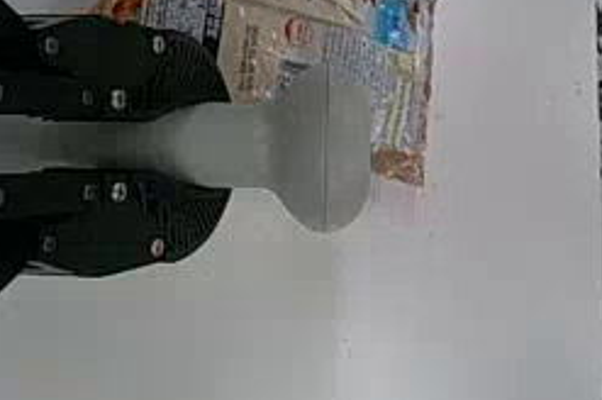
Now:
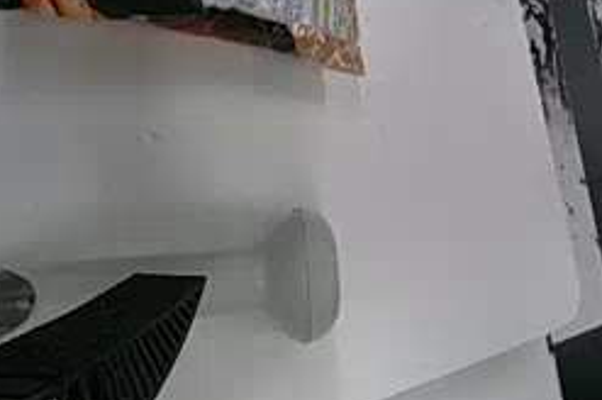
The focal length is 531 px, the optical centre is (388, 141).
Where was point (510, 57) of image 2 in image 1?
[578, 155]
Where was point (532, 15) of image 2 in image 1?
out of view
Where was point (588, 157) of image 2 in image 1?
out of view
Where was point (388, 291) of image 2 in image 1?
out of view
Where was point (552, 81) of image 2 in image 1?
out of view
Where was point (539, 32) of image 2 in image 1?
out of view
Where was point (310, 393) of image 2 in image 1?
out of view
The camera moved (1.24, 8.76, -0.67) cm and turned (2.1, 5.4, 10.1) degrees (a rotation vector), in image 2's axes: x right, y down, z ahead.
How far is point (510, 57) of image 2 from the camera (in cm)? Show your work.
Match in image 1: (578, 155)
Lens distortion: small
With the camera's turn undone = (578, 155) rotated by (-2.1, -5.4, -10.1) degrees = (525, 145)
Disparity in y = 145 - 57 = 88 px
Pixels from centre = 145 - 141 = 4 px
Depth = (focal length * move down - pixels from centre * move ahead) / disparity = (531 * 8.76 - 4 * (-0.67)) / 88 = (4651.56 - (-2.68)) / 88 = 4654.24 / 88 = 52.9 cm
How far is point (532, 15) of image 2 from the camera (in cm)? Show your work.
Match in image 1: out of view, so can't triangulate
Depth by eye ≈ 203.2 cm
